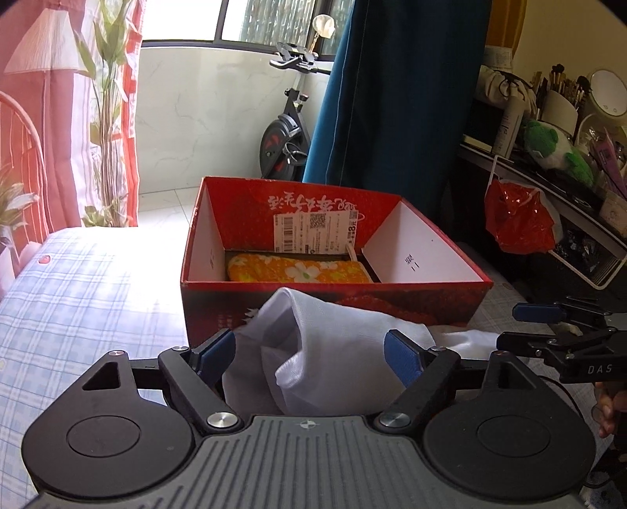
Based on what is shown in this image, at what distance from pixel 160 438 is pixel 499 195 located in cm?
53.6

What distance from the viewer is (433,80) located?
0.420 m

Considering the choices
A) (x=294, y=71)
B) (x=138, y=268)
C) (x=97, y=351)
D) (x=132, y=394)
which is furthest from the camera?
(x=294, y=71)

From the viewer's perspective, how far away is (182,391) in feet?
0.221

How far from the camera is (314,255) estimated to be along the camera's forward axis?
464 mm

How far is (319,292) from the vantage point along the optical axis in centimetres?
21.8

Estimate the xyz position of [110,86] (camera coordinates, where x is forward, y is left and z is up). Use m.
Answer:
(0.518, 0.509, 0.458)

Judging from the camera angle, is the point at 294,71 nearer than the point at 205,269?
No

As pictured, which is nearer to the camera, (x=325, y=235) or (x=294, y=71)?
(x=325, y=235)

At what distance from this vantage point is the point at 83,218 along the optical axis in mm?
540

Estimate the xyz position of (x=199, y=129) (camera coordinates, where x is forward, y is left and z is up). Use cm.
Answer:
(172.0, 73.0, 91.0)

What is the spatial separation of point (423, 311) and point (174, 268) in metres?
0.339

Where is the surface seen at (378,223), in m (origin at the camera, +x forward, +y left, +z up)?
(0.466, -0.114, 0.067)

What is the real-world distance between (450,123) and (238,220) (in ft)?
1.411

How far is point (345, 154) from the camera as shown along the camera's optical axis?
1.665 ft

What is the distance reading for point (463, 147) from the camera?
534 mm

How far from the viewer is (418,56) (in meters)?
0.399

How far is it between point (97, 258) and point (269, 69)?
1.885 meters

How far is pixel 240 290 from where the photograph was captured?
0.660 ft

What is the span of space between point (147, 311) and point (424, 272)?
358mm

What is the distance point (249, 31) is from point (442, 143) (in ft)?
6.254

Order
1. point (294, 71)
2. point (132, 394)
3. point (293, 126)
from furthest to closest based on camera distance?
point (294, 71) → point (293, 126) → point (132, 394)

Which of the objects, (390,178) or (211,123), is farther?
(211,123)
